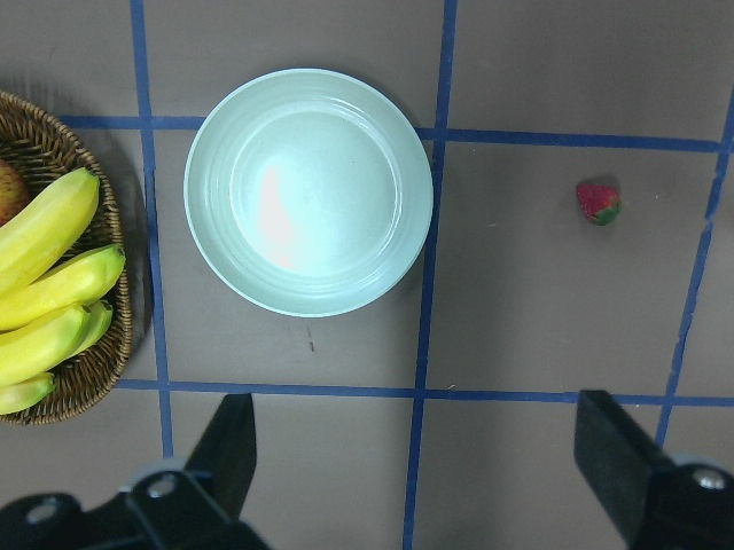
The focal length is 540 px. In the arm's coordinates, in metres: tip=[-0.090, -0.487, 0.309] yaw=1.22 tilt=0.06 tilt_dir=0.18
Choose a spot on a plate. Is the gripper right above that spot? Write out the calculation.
Plate: at (310, 189)
Spot straight below the gripper: (386, 227)
Gap right in the picture ≈ -0.062 m
Gap up in the picture ≈ 0.033 m
Picture right, in the arm's axes = (cos(yaw), sin(yaw)) = (cos(1.22), sin(1.22)) = (0.344, 0.939)
Picture up, in the arm's axes = (-sin(yaw), cos(yaw)) = (-0.939, 0.344)
Move = gap right * picture right + gap up * picture up = -0.062 * (0.344, 0.939) + 0.033 * (-0.939, 0.344) = (-0.052, -0.047) m
Target = tip + move = (-0.090, -0.487) + (-0.052, -0.047) = (-0.142, -0.534) m
Length of the move = sqrt((-0.052)^2 + (-0.047)^2) = 0.070 m
Lined up (within 0.02 m)? 0.070 >= 0.02, so no
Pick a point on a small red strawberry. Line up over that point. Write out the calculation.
Small red strawberry: at (600, 201)
Spot straight below the gripper: (386, 227)
Gap right in the picture ≈ 0.170 m
Gap up in the picture ≈ 0.021 m
Picture right, in the arm's axes = (cos(yaw), sin(yaw)) = (cos(1.22), sin(1.22)) = (0.344, 0.939)
Picture up, in the arm's axes = (-sin(yaw), cos(yaw)) = (-0.939, 0.344)
Move = gap right * picture right + gap up * picture up = 0.170 * (0.344, 0.939) + 0.021 * (-0.939, 0.344) = (0.039, 0.167) m
Target = tip + move = (-0.090, -0.487) + (0.039, 0.167) = (-0.051, -0.320) m
Length of the move = sqrt(0.039^2 + 0.167^2) = 0.171 m
Lined up already (within 0.02 m)? 0.171 >= 0.02, so no
